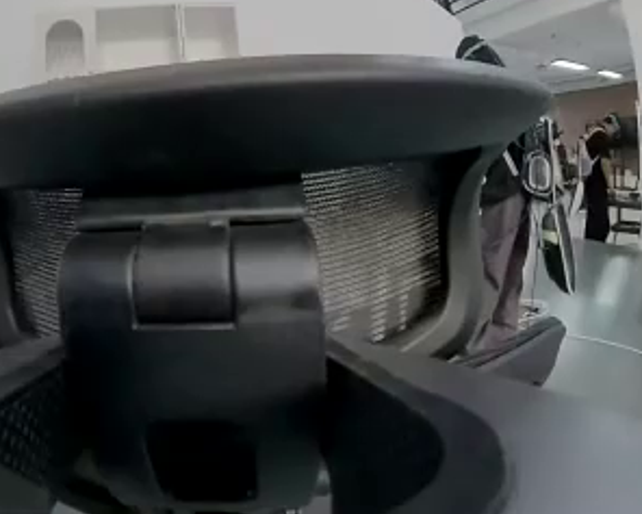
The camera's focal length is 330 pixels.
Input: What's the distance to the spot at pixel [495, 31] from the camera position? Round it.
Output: Approximately 351 centimetres.
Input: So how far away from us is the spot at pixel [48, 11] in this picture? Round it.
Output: Approximately 81 centimetres.
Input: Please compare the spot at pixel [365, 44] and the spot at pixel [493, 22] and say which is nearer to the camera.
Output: The spot at pixel [365, 44].
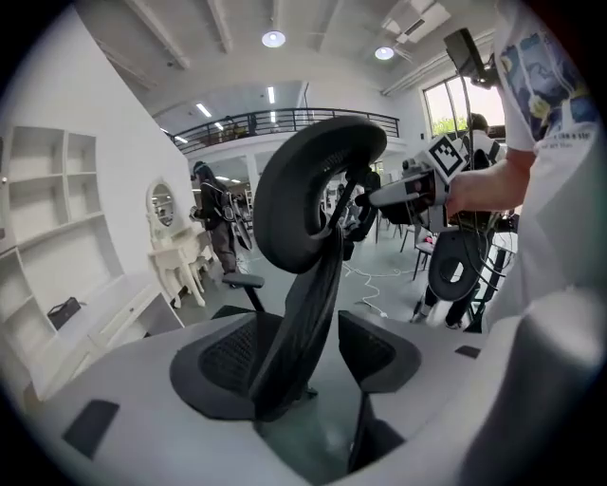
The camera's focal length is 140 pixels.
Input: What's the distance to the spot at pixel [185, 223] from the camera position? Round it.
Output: Approximately 174 centimetres.
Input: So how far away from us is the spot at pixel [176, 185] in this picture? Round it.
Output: Approximately 163 centimetres.
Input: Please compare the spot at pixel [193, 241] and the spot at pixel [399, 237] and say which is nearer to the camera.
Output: The spot at pixel [193, 241].
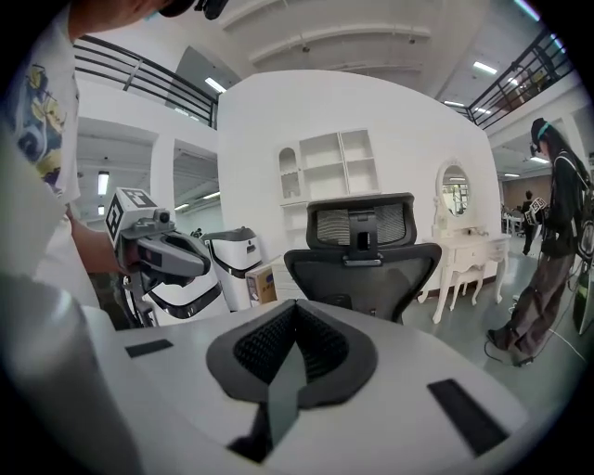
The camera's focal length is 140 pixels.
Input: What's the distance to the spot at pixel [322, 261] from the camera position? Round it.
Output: Approximately 41 centimetres.
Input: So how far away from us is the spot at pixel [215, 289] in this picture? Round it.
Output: Approximately 96 centimetres.
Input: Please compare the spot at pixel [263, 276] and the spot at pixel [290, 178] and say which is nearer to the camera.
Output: The spot at pixel [263, 276].
